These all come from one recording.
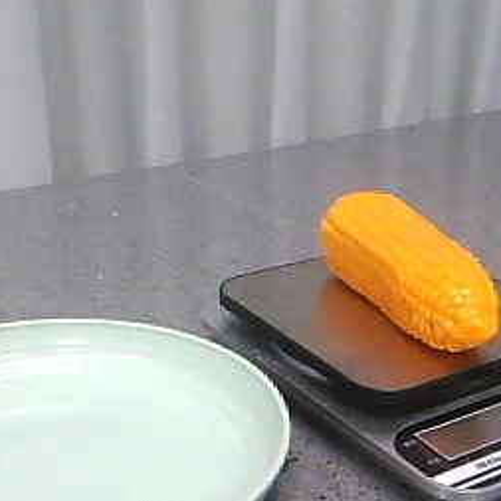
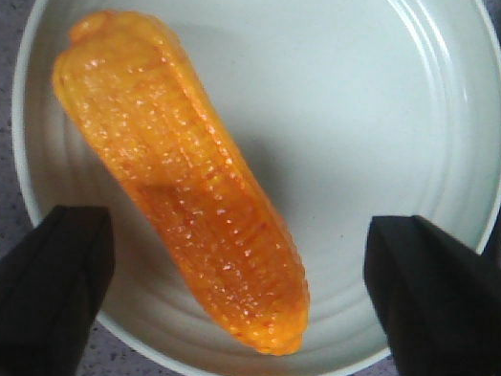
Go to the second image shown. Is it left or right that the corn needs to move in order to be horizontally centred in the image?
right
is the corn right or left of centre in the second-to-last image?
right
